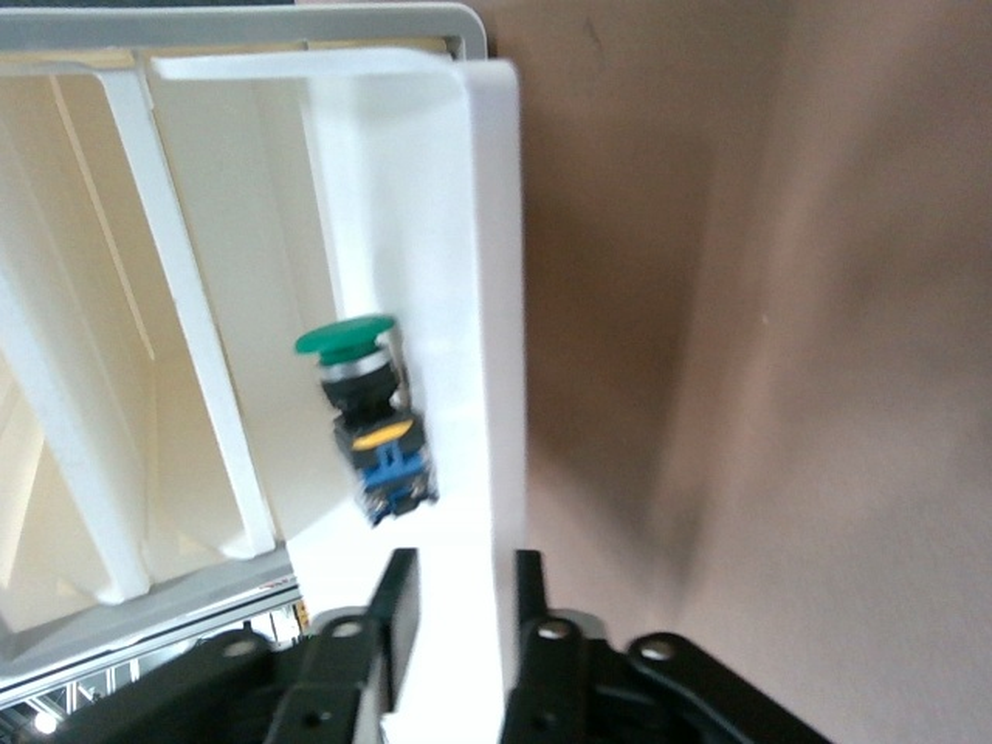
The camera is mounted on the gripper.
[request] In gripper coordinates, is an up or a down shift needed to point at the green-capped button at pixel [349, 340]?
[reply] Up.
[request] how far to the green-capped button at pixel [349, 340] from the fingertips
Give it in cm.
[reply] 12 centimeters.
